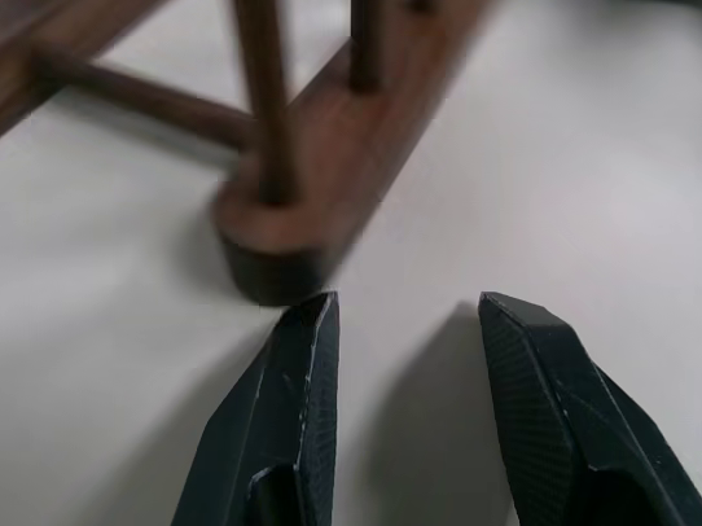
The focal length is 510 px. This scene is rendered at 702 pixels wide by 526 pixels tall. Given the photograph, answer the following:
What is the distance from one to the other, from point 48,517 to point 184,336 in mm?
36

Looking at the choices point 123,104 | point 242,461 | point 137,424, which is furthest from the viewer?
point 123,104

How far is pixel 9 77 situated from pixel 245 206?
0.284 ft

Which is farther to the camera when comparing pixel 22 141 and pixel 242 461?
pixel 22 141

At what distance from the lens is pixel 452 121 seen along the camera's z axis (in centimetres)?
13.6

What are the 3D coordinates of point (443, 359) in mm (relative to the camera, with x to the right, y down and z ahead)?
(18, 19, 100)

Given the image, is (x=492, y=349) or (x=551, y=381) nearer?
(x=551, y=381)

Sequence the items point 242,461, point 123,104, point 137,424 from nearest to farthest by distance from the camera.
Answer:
point 242,461 < point 137,424 < point 123,104

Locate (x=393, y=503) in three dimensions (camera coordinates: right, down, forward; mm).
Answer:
(7, 40, 84)

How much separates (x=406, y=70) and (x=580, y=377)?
9.6 centimetres

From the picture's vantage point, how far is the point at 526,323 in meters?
0.086

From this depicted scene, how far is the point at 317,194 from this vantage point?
11.0cm

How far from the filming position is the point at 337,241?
10.9 centimetres

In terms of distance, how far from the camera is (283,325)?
9.3 centimetres

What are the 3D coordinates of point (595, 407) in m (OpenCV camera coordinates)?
(0.032, 0.019, 0.066)

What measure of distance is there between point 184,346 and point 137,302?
0.015m

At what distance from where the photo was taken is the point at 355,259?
11.2cm

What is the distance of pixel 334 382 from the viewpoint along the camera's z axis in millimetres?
94

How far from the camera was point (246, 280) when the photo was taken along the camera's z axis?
0.339ft

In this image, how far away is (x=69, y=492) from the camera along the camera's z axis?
8.5 centimetres

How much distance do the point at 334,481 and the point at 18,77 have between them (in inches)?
5.37

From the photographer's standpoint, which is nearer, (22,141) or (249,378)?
(249,378)

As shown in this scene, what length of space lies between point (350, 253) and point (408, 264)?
0.043 feet
